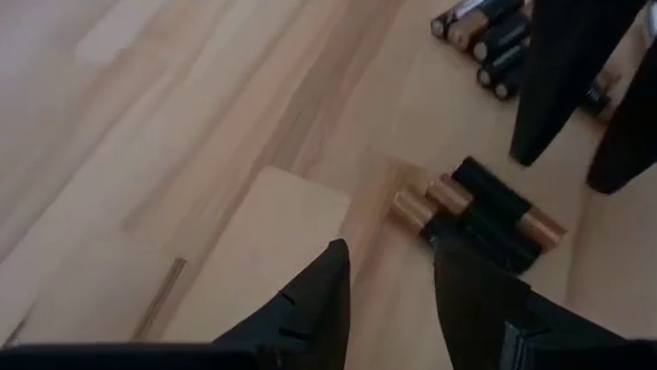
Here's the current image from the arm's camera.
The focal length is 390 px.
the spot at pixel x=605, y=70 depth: 189 mm
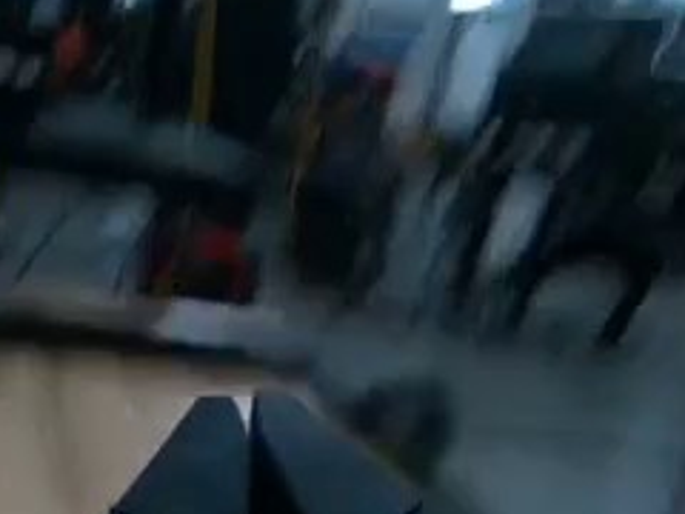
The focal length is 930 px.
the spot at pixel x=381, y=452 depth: 697 mm
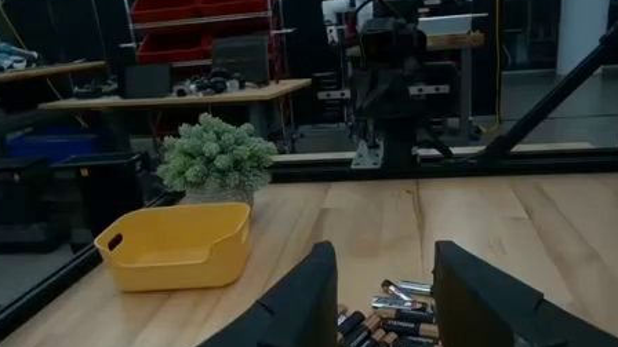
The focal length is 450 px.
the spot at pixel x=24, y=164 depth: 2601 mm
